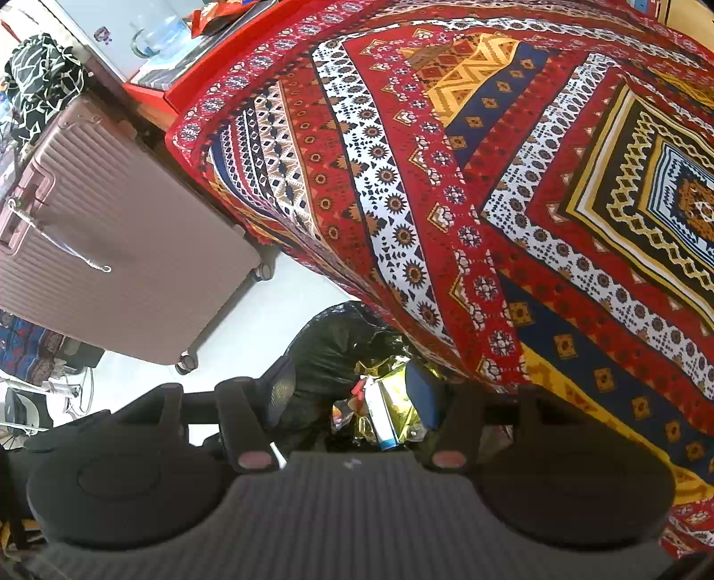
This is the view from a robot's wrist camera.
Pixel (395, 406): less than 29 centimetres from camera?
No

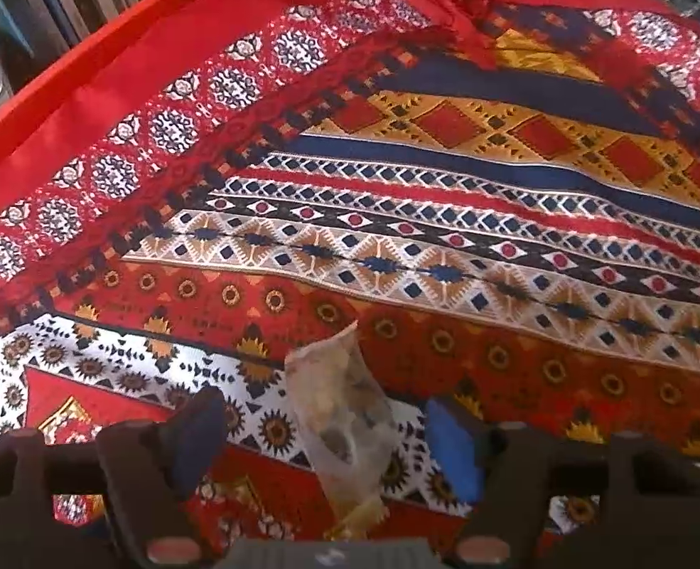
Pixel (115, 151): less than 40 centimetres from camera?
Yes

